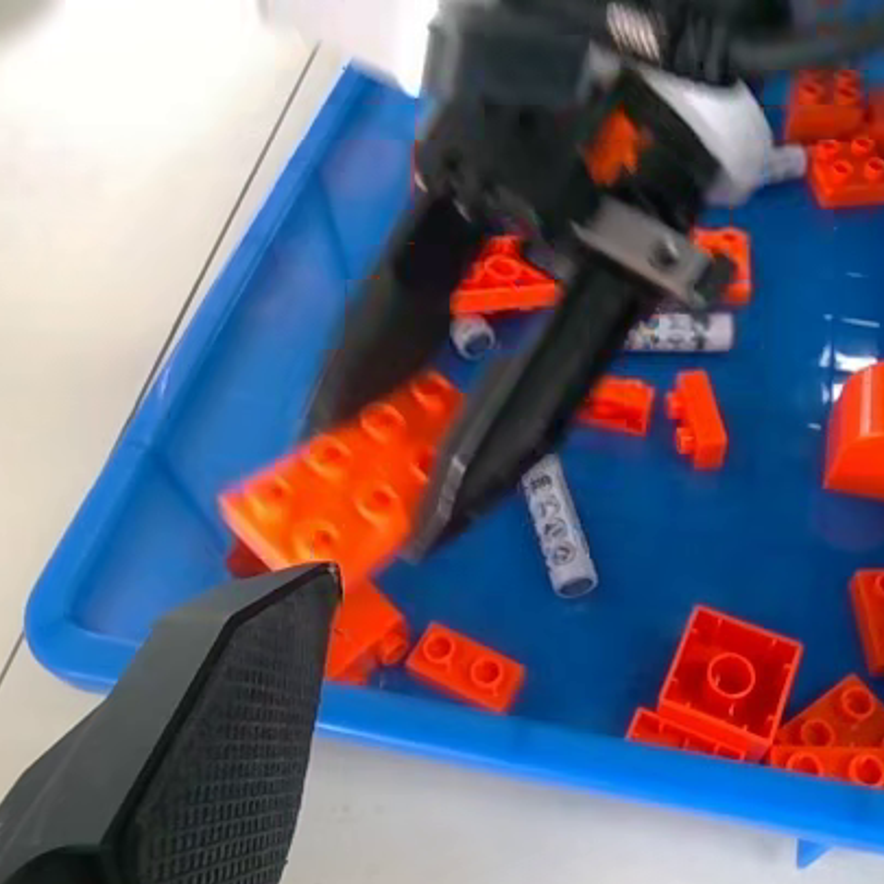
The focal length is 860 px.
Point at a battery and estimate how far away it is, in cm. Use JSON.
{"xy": [562, 540], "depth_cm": 25.1}
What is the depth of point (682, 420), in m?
0.280
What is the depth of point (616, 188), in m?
0.178
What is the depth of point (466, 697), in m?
0.232
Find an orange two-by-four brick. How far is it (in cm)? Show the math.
Pixel: (339, 500)
Endpoints: (327, 432), (398, 547)
Apparent size = √((398 − 327)² + (547 − 432)²) = 135 px
True size ≈ 3.2 cm
Distance from the camera = focal length × true size / apparent size = 860 × 3.2 / 135 = 20.4 cm
